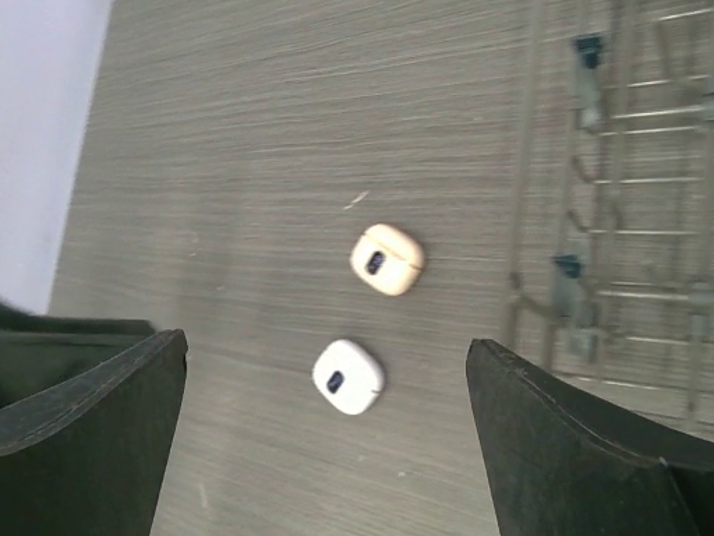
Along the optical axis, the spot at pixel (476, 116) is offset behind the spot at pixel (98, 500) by 0.315 m.
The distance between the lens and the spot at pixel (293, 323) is 0.458 m.
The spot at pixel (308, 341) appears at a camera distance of 0.447 m.
